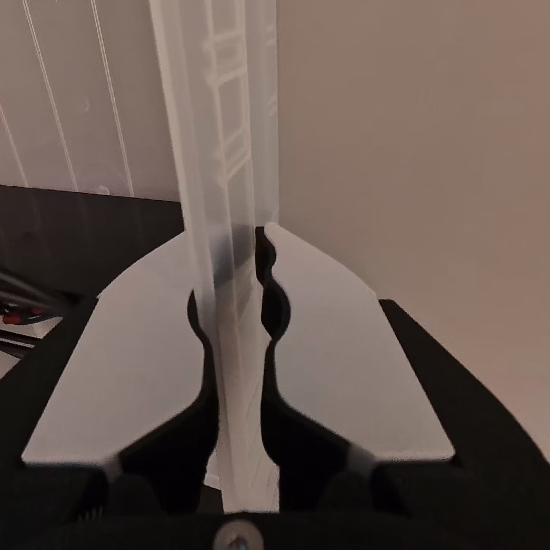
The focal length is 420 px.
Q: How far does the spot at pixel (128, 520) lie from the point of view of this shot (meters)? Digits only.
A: 0.053
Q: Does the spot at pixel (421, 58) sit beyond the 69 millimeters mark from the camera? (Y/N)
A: Y.
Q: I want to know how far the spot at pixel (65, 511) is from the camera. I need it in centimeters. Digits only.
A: 5.7
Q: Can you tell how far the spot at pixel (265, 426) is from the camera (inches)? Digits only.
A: 3.3
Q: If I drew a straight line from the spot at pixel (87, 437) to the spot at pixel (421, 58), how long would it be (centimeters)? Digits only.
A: 14.7
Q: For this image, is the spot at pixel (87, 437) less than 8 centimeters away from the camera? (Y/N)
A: Y.
